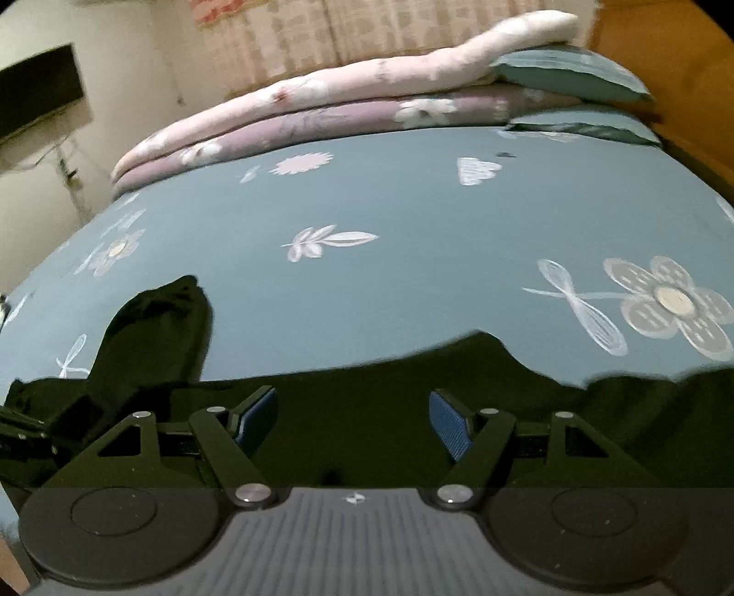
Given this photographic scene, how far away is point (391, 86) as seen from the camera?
755mm

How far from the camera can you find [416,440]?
0.190 meters

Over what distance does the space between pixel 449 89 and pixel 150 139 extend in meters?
1.186

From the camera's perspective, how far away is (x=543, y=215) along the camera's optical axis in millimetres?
363

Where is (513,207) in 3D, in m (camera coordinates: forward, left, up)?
(0.388, -0.199, 0.138)

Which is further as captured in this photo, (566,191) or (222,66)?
(222,66)

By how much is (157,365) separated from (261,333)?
113 millimetres

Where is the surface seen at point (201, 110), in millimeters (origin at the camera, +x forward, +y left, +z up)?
(2233, 1279, 1696)

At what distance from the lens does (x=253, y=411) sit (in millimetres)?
108

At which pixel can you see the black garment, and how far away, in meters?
(367, 404), 0.216 meters

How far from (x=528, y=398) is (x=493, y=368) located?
32 mm

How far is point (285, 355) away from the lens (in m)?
0.283

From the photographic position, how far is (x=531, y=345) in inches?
9.26

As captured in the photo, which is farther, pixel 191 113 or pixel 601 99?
pixel 191 113

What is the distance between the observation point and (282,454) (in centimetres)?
20.2

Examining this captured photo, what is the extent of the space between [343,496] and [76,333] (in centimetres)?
55.0

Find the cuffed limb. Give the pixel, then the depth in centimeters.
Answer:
[155, 334], 33.2 centimeters

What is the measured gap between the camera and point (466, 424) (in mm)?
98

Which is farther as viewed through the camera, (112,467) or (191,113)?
(191,113)
